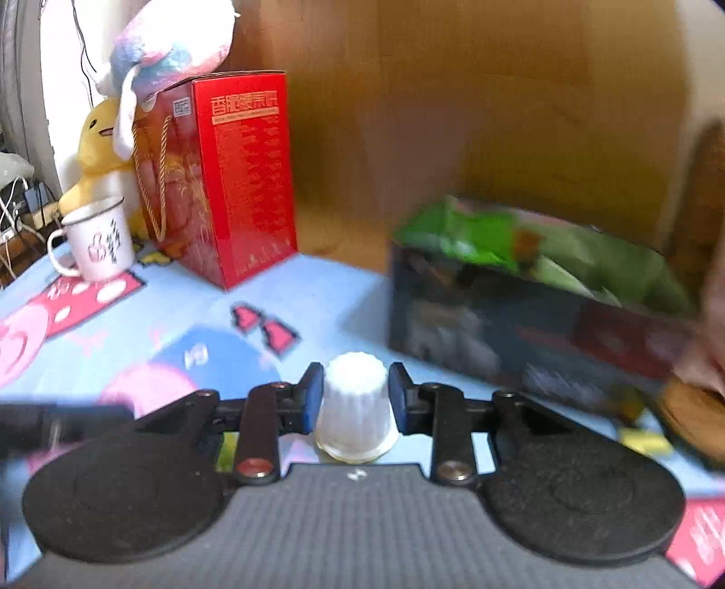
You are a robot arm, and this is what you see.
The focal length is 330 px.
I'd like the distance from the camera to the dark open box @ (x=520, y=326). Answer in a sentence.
Along the camera's viewing axis, the dark open box @ (x=520, y=326) is 18.3 centimetres out.

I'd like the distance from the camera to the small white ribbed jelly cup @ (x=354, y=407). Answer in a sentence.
Along the camera's viewing axis, the small white ribbed jelly cup @ (x=354, y=407) is 13.3 centimetres out.

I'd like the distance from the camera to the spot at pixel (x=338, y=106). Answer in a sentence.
Along the camera's viewing axis, the spot at pixel (x=338, y=106) is 30.1 centimetres out.

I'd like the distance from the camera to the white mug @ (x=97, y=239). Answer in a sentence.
Along the camera's viewing axis, the white mug @ (x=97, y=239) is 30.8 centimetres out.

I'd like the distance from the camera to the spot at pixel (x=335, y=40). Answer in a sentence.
Along the camera's viewing axis, the spot at pixel (x=335, y=40) is 26.3 centimetres out.

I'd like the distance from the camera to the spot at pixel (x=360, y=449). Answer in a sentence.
Along the camera's viewing axis, the spot at pixel (x=360, y=449) is 14.4 centimetres out.

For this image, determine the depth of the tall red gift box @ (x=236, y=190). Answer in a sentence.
The range from the camera to the tall red gift box @ (x=236, y=190) is 27.5 centimetres.

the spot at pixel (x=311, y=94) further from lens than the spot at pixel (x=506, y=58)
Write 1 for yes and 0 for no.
1

